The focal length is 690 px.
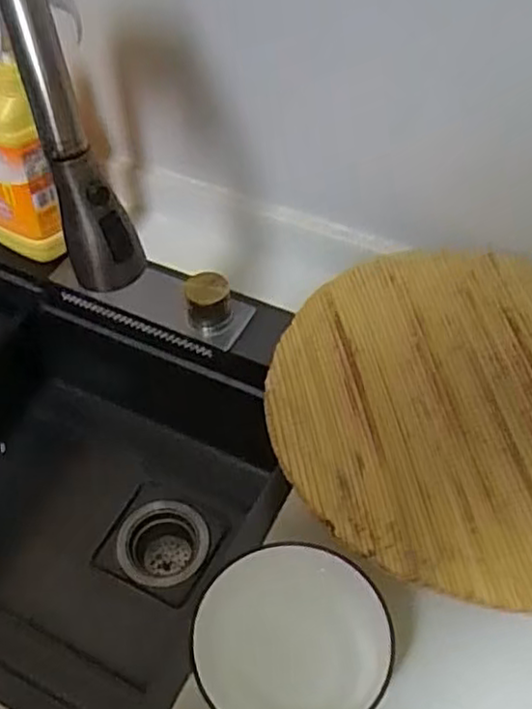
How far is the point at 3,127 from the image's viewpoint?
67.3 cm

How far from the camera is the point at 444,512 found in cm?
49.2

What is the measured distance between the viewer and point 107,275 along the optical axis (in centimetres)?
48.4

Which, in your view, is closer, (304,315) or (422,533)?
(422,533)

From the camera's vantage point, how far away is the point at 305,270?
0.739 meters

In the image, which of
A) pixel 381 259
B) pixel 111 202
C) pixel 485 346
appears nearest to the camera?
pixel 111 202

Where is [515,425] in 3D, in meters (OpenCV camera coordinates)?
(0.195, 0.058, 0.543)

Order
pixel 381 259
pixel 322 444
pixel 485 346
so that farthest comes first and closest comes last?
pixel 381 259, pixel 485 346, pixel 322 444

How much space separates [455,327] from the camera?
60.8cm

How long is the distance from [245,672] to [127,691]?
272 mm

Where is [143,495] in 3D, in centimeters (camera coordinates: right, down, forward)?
(-15.2, 17.5, 82.8)

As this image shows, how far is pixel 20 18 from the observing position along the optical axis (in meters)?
0.401

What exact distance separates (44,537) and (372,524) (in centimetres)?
47.7

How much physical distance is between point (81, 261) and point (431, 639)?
1.243 feet

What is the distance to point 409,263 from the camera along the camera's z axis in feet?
2.179

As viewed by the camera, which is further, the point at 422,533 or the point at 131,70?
the point at 131,70

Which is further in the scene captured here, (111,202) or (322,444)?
(322,444)

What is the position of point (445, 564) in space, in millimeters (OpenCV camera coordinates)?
(124, 146, 465)

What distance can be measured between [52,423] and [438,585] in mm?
589

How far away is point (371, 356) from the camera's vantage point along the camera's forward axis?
1.928 feet

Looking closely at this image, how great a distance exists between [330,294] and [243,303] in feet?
0.437

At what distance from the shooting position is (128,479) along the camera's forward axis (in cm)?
84.7

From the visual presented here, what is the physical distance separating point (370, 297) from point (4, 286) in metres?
0.458
